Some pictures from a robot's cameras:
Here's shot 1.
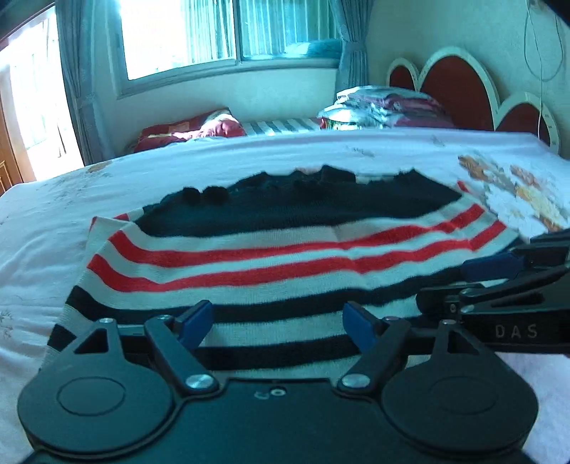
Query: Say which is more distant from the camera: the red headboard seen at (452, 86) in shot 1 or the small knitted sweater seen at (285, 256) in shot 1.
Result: the red headboard
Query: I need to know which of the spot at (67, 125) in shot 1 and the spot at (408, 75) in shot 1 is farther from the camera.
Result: the spot at (67, 125) in shot 1
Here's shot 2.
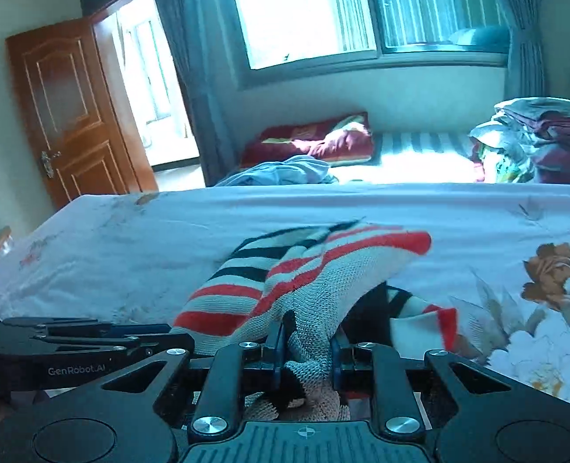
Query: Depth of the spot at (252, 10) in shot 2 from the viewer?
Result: 1.76 m
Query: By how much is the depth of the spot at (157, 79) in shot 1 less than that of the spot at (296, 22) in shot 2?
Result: 0.28 m
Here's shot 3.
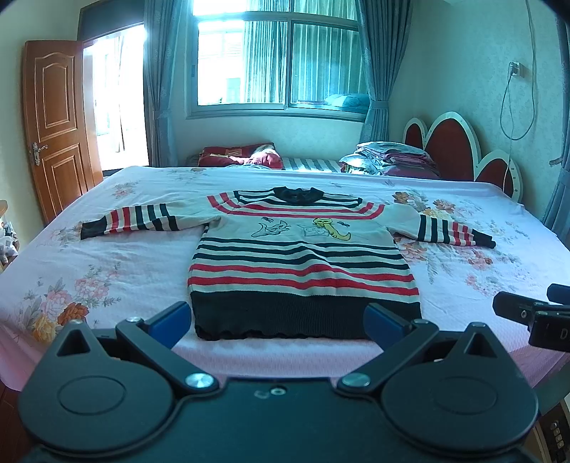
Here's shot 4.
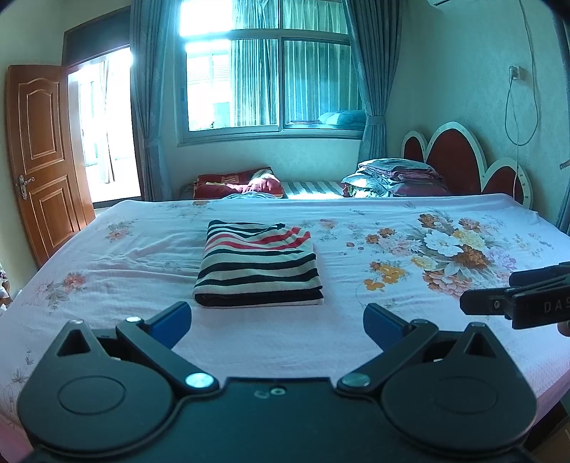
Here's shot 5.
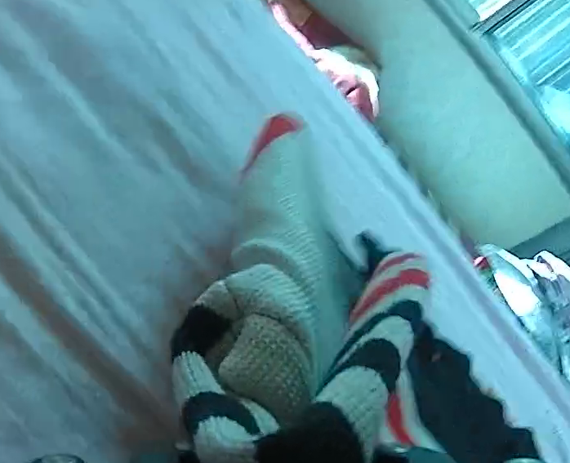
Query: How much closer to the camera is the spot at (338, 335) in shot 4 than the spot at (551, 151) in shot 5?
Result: 1.55 m
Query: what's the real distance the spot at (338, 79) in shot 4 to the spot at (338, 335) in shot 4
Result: 2.36 m
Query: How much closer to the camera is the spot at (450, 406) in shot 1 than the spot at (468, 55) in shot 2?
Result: 1.37 m
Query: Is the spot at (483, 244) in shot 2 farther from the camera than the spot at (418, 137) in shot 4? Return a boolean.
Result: false
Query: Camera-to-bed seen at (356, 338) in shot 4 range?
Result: 0.37 m
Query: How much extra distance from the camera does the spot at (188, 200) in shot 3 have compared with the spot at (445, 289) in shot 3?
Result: 0.28 m
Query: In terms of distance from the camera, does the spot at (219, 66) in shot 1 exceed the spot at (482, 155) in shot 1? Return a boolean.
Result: true
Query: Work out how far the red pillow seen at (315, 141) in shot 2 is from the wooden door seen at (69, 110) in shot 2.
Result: 1.85 m
